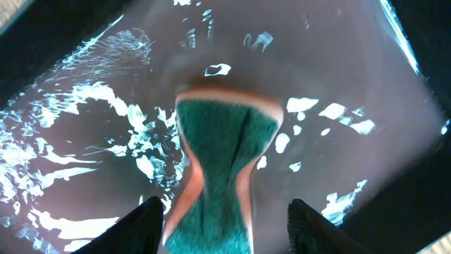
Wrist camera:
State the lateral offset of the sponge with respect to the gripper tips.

Right 0.1 inches

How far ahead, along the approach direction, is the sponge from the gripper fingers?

About 0.7 inches

